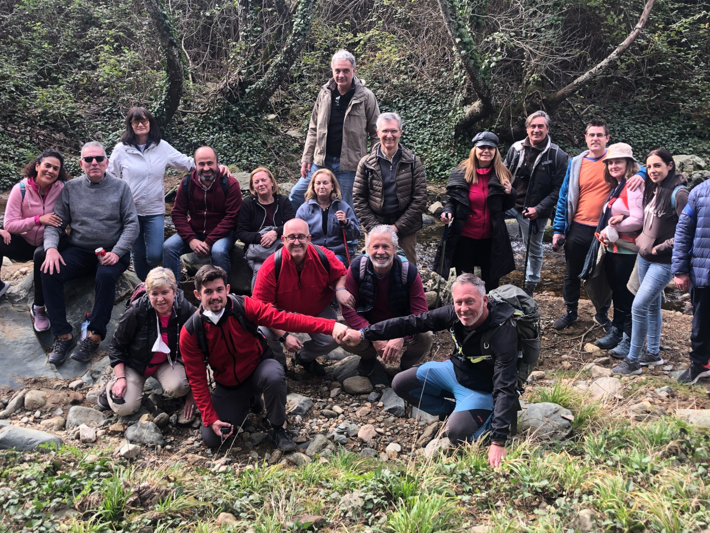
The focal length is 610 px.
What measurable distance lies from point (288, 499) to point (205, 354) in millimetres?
1284

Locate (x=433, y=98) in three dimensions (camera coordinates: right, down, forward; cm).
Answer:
(181, -392, 1419)

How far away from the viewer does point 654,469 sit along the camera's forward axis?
390 centimetres

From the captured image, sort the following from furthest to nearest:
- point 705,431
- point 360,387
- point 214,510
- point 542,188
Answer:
point 542,188
point 360,387
point 705,431
point 214,510

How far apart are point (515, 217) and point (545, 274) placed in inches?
89.7

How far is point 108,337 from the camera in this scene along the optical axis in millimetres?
5789

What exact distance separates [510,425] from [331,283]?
1.92 metres

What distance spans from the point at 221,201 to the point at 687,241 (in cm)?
436

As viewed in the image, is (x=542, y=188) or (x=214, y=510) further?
(x=542, y=188)

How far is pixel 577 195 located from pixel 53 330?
5.22 metres

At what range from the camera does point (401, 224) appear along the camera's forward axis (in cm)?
610

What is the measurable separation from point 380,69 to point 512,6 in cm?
334

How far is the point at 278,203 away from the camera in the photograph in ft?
21.0

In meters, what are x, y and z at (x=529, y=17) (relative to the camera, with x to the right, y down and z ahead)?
(3.72, -5.34, 13.10)

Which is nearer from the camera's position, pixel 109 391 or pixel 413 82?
pixel 109 391

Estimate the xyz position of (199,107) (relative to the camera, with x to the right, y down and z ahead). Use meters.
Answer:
(-3.62, -3.68, 13.93)

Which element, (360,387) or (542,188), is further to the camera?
(542,188)

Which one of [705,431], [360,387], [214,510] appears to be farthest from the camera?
[360,387]

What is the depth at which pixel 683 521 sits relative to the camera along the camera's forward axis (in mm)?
3382

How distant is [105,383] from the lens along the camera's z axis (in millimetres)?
5193

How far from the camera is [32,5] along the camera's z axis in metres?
14.9

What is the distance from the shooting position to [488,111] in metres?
13.0

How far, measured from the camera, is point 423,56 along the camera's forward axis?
14486 mm
